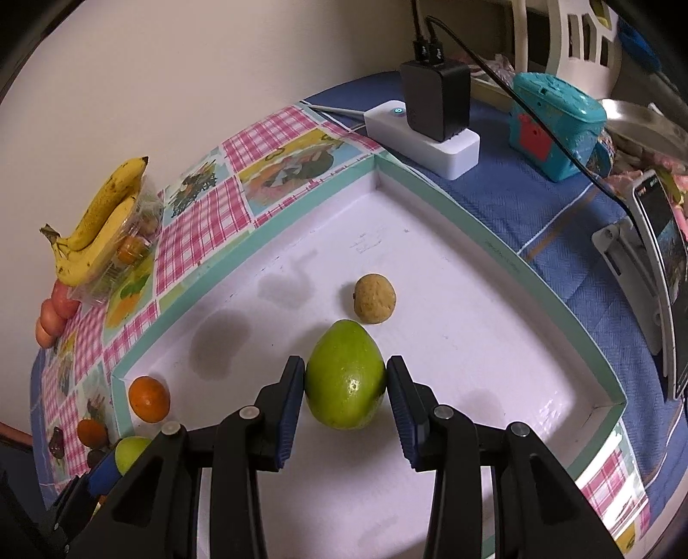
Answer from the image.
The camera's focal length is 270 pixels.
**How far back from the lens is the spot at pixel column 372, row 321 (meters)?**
0.144

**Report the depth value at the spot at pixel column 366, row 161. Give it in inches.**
6.9

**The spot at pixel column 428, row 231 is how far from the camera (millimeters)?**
171

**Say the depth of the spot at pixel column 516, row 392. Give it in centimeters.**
11.6

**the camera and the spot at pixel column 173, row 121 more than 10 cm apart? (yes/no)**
yes

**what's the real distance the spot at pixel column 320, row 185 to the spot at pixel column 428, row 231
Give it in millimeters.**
82

